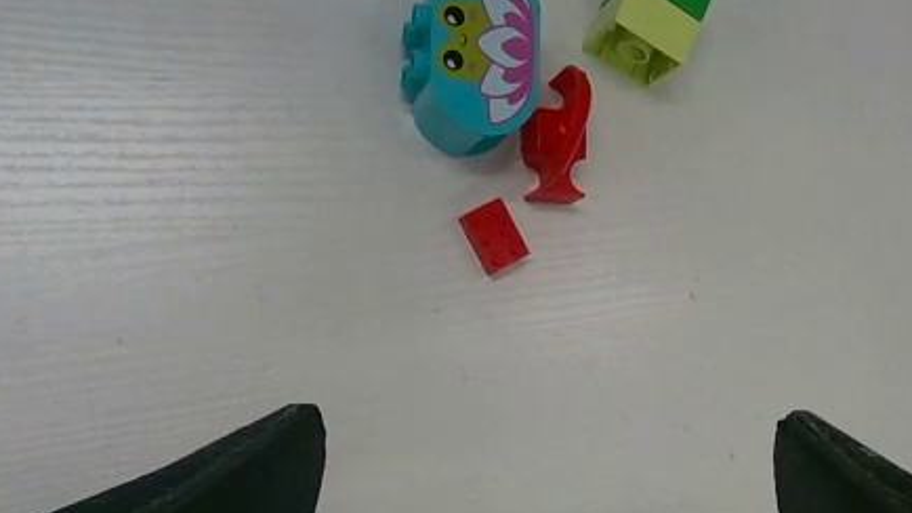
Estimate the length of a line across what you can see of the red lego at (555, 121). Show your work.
Real span ≈ 4.9 cm
Endpoints: (549, 203), (559, 73)
Apparent span = √((559 − 549)² + (203 − 73)²) = 130 px
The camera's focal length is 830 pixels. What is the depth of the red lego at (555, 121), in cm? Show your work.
Depth = focal length × real span ÷ apparent span = 830 × 4.9 ÷ 130 = 31.3 cm
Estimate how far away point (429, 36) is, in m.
0.267
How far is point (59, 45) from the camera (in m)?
0.253
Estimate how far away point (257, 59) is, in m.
0.276
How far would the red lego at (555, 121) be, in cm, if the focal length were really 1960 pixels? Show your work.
Depth = focal length × real span ÷ apparent span = 1960 × 4.9 ÷ 130 = 73.9 cm
